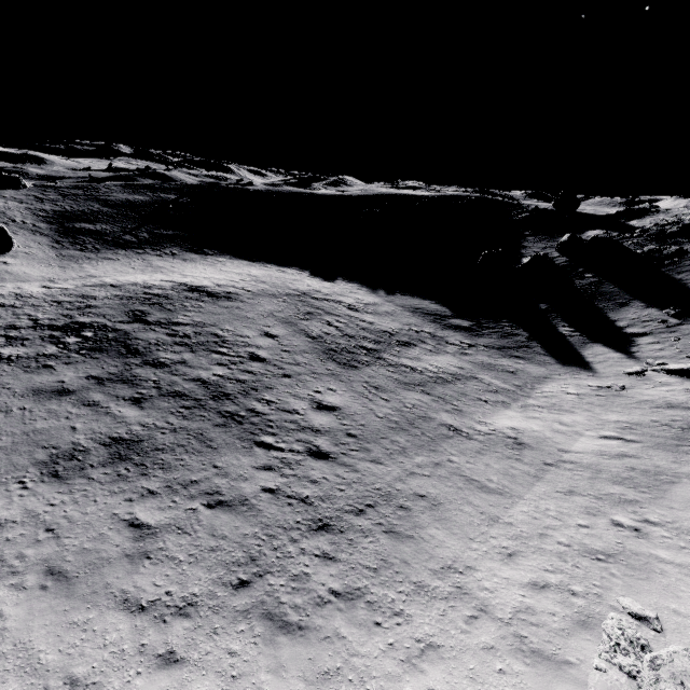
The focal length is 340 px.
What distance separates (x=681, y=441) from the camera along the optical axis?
48.4 ft

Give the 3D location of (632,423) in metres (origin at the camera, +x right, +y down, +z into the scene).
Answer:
(13.78, 3.75, 16.55)

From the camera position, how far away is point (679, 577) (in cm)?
940

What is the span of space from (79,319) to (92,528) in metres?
16.3

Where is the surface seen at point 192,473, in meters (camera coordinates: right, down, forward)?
(-5.41, 4.57, 12.23)

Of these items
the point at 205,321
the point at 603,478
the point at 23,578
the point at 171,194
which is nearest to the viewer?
the point at 23,578

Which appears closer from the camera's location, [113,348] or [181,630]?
[181,630]

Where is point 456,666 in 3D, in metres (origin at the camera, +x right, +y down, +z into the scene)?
(2.45, 7.07, 7.58)

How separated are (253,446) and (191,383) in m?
5.54

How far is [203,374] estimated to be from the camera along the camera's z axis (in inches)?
698

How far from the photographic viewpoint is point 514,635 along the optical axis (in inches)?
322

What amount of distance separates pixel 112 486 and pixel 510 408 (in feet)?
59.3

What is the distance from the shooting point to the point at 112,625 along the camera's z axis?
26.0 feet

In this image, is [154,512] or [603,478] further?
[603,478]

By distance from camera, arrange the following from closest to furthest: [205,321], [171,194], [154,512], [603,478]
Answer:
[154,512], [603,478], [205,321], [171,194]

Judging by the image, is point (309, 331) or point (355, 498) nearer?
point (355, 498)

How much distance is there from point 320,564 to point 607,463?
12.2 meters

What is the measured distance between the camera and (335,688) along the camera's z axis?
722cm

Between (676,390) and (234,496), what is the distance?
867 inches

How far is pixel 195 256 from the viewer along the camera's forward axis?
39875mm

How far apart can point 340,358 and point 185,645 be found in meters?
14.9

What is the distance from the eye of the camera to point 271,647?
7.83 m

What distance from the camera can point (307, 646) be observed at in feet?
26.0
